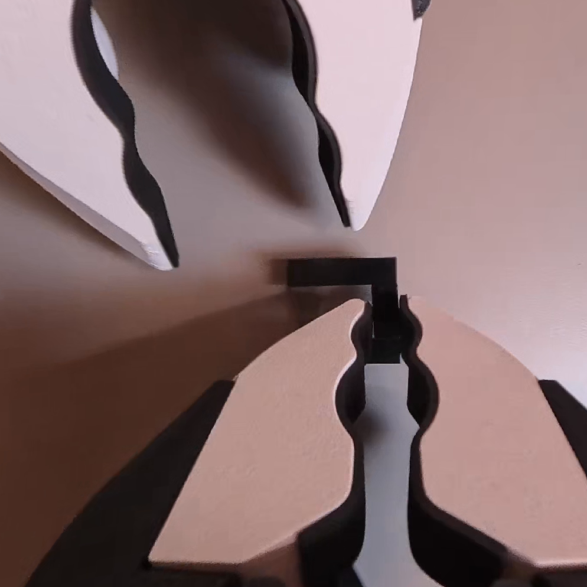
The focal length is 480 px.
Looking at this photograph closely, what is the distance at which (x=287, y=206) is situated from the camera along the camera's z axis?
0.517 ft

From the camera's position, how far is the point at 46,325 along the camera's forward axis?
160mm

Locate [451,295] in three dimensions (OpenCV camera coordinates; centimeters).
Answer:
(5.4, 0.1, 15.3)

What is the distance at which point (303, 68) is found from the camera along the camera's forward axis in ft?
0.348

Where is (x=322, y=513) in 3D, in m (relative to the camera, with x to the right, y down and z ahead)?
(0.005, 0.032, 0.067)

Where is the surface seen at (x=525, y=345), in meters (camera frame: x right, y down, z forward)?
(0.081, 0.018, 0.151)

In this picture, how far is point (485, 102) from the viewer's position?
15.5cm

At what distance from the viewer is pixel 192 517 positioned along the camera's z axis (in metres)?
0.071

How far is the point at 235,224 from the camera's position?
15.8cm

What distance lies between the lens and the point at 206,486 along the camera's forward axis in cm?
7.6

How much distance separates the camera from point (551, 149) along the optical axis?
153mm

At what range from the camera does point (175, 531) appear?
0.069 metres
